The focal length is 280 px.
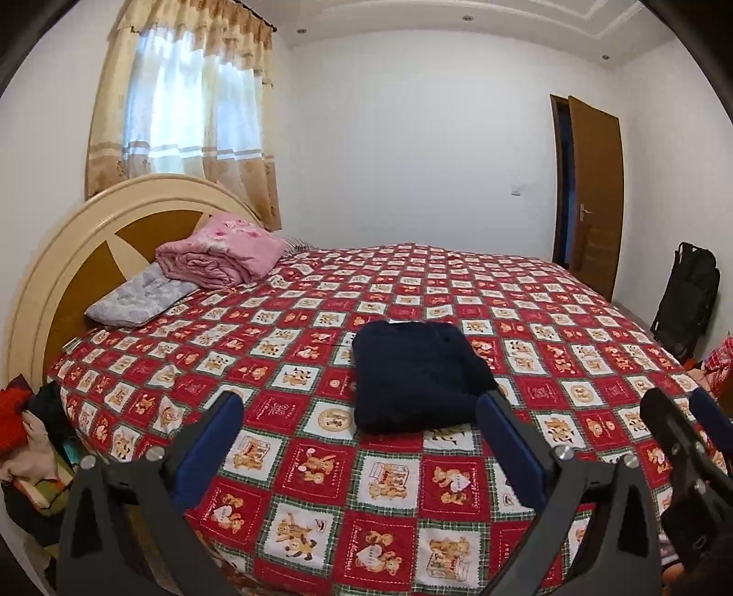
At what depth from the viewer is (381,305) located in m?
0.82

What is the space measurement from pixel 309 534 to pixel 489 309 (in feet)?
2.34

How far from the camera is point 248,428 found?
380mm

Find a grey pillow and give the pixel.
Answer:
(138, 298)

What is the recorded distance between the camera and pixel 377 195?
7.295ft

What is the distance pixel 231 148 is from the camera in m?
1.44

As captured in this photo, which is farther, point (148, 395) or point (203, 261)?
point (203, 261)

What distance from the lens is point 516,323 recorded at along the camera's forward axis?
660 millimetres

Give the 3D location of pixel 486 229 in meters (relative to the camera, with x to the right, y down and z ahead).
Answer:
(1.114, -0.724, 2.180)

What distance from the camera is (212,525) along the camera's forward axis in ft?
0.76

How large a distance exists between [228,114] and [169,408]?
1770 millimetres

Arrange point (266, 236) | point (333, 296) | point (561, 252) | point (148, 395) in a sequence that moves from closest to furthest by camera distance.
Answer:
point (148, 395), point (333, 296), point (266, 236), point (561, 252)

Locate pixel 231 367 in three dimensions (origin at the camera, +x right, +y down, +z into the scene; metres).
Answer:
(-0.261, 0.112, 0.529)

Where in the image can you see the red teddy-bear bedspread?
(321,482)

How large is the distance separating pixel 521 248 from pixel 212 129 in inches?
100.71

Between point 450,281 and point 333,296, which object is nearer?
point 333,296

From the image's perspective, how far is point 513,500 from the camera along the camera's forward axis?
0.24 metres

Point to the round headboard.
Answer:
[69, 257]

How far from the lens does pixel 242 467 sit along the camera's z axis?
316mm

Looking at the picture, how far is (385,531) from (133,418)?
18.63 inches

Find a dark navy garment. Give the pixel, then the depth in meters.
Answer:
(415,376), 0.415 meters

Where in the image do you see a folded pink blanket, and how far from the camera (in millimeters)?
(220,252), 1016 millimeters
